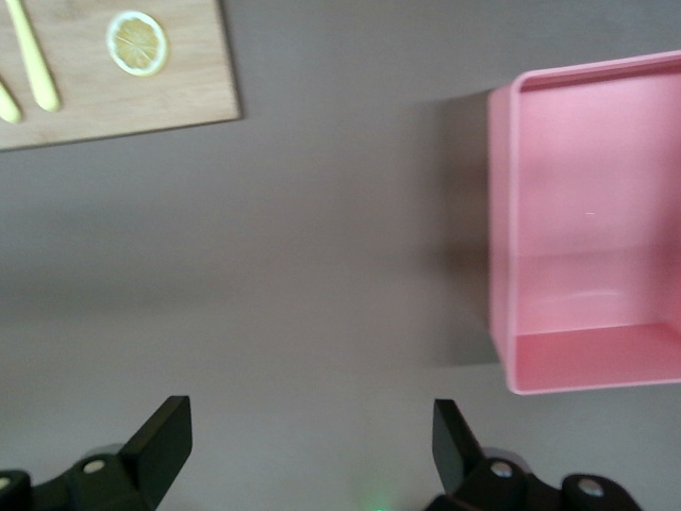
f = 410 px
Q1. how much do we shift the wrist sideways to center the fingers on the bin at pixel 596,213
A1. Around 0.306 metres to the right.

Q2. what's the forward distance to the bin at pixel 596,213 from the fingertips along the gripper's axis
A2. Roughly 0.315 metres ahead of the tips.

